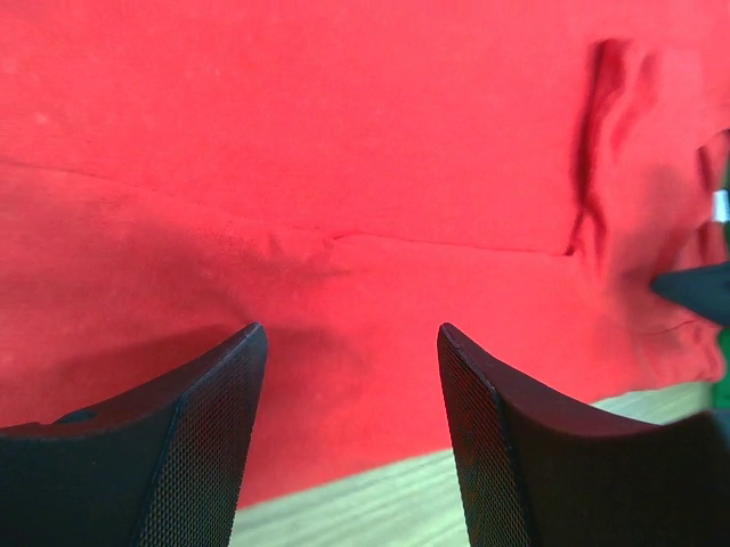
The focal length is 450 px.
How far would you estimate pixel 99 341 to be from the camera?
137 mm

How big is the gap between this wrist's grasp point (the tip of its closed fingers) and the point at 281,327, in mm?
35

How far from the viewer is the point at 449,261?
0.722 feet

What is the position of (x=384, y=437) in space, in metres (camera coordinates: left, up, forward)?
(-0.008, -0.073, 0.205)

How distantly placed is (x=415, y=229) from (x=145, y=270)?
0.378 ft

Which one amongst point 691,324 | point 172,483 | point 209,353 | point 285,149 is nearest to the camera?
point 172,483

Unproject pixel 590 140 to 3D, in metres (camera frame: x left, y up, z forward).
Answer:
(-0.137, 0.085, 0.274)

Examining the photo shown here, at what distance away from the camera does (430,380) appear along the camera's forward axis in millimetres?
218

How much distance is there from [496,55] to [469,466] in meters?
0.206

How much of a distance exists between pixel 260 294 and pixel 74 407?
6.7 cm

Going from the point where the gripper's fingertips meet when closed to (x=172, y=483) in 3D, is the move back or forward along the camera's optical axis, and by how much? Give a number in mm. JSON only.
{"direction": "back", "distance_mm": 69}

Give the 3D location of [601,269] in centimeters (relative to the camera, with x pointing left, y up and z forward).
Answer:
(-15.6, 0.6, 29.7)

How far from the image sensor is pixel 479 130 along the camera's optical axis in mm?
226

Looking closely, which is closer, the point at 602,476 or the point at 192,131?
the point at 602,476

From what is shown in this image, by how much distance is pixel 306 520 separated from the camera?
18.5cm

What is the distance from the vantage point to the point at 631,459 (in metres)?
0.045

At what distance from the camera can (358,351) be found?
193mm

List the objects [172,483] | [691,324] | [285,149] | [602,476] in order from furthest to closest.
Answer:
[691,324]
[285,149]
[172,483]
[602,476]

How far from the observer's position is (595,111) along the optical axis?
272 mm

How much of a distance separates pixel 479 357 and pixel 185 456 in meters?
0.069

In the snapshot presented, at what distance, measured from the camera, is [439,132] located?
211 mm

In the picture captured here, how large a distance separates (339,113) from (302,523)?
0.556 ft

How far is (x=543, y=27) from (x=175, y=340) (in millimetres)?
251

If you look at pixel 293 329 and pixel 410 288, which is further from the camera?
pixel 410 288

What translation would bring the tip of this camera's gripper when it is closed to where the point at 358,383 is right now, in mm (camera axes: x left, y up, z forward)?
(-2, -27, 45)

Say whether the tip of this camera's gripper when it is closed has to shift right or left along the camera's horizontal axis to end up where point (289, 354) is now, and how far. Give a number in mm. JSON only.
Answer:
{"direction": "left", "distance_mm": 24}

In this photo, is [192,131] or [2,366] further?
[192,131]
